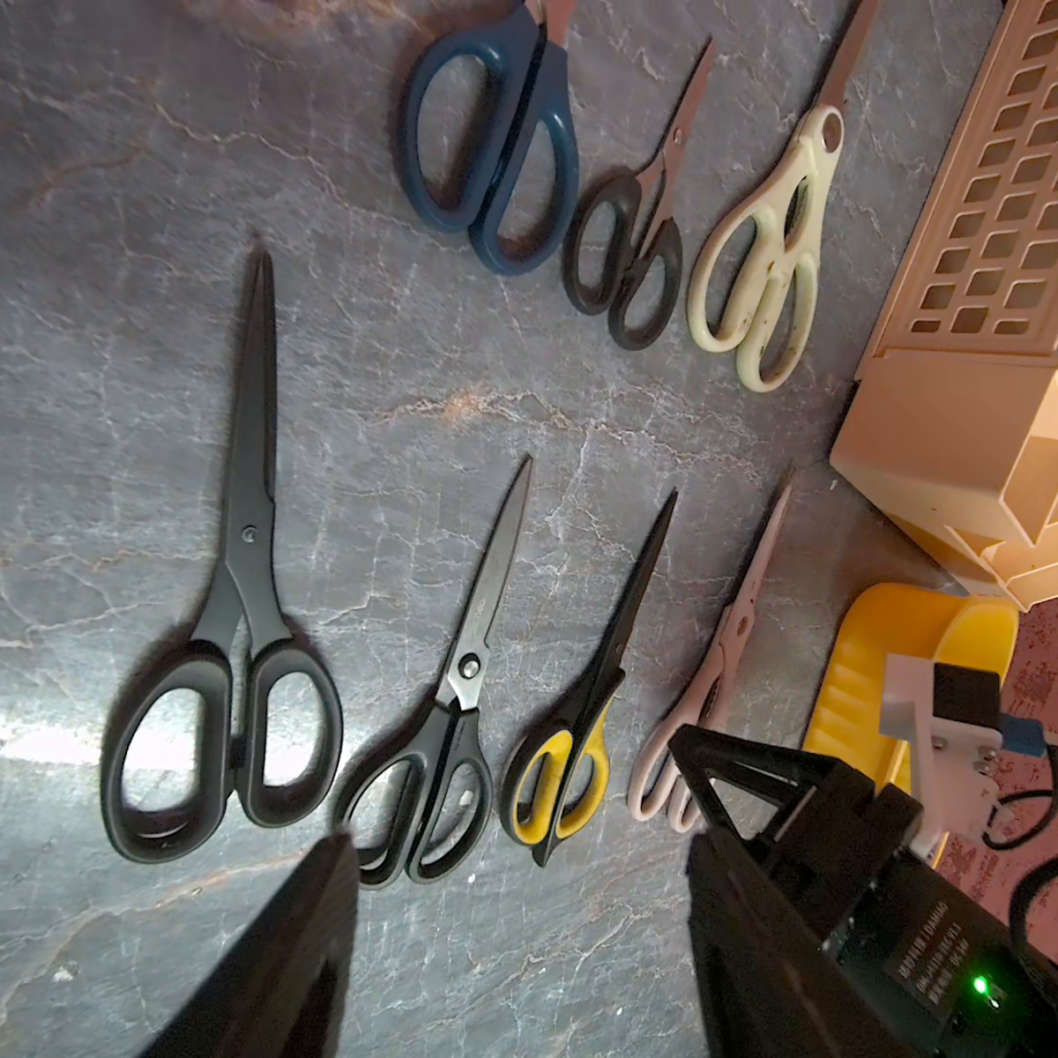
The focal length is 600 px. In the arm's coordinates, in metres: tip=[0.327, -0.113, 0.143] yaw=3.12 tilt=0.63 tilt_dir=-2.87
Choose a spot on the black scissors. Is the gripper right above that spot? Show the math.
Black scissors: at (437, 743)
Spot straight below the gripper: (296, 586)
Error right in the picture ≈ 0.045 m
Error up in the picture ≈ -0.070 m
Picture right, in the arm's axes = (cos(yaw), sin(yaw)) = (cos(3.12), sin(3.12)) = (-1.000, 0.022)
Picture up, in the arm's axes = (-sin(yaw), cos(yaw)) = (-0.022, -1.000)
Move = error right × picture right + error up × picture up = 0.045 × (-1.000, 0.022) + (-0.070) × (-0.022, -1.000) = (-0.043, 0.071) m
New position = tip + move = (0.327, -0.113) + (-0.043, 0.071) = (0.284, -0.042) m
Length of the move = √((-0.043)² + 0.071²) = 0.083 m
Lined up (within 0.02 m)? 0.083 ≥ 0.02, so no
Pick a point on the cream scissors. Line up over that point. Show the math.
Cream scissors: at (785, 207)
Spot straight below the gripper: (296, 586)
Error right in the picture ≈ 0.227 m
Error up in the picture ≈ 0.127 m
Picture right, in the arm's axes = (cos(yaw), sin(yaw)) = (cos(3.12), sin(3.12)) = (-1.000, 0.022)
Picture up, in the arm's axes = (-sin(yaw), cos(yaw)) = (-0.022, -1.000)
Move = error right × picture right + error up × picture up = 0.227 × (-1.000, 0.022) + 0.127 × (-0.022, -1.000) = (-0.230, -0.122) m
New position = tip + move = (0.327, -0.113) + (-0.230, -0.122) = (0.097, -0.235) m
Length of the move = √((-0.230)² + (-0.122)²) = 0.260 m
Lined up already (within 0.02 m)? 0.260 ≥ 0.02, so no
